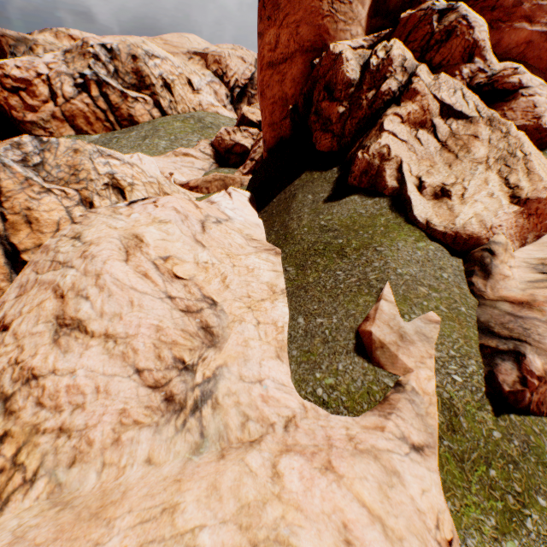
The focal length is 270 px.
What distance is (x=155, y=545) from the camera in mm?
1795

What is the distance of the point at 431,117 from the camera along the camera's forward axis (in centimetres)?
612

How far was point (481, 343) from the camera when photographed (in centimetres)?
321

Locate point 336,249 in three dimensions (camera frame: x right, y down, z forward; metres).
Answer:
(1.07, -0.42, 4.68)

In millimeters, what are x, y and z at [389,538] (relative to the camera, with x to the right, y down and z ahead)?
(809, 1847, 1910)

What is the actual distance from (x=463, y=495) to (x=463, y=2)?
1128 cm

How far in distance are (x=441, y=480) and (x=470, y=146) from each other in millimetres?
6014

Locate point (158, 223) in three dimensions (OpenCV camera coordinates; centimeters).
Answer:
(-186, -81, 442)

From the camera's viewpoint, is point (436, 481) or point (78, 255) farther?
point (78, 255)

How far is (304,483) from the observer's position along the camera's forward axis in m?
2.18

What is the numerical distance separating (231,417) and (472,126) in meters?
7.46

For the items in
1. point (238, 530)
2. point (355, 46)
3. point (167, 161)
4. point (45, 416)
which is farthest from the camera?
point (167, 161)

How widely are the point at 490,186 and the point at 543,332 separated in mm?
2872

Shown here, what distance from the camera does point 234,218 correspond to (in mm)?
6152

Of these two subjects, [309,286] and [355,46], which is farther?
[355,46]

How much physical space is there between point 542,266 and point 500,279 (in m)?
0.85

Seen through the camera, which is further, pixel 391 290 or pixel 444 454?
pixel 391 290

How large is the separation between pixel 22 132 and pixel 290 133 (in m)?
63.3

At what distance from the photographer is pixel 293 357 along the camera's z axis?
3.56 meters

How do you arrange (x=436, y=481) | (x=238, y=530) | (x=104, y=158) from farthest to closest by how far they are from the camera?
1. (x=104, y=158)
2. (x=436, y=481)
3. (x=238, y=530)

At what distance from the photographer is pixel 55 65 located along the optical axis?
1793 inches

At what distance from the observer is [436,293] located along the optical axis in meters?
3.70

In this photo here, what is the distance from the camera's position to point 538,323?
3.13 meters
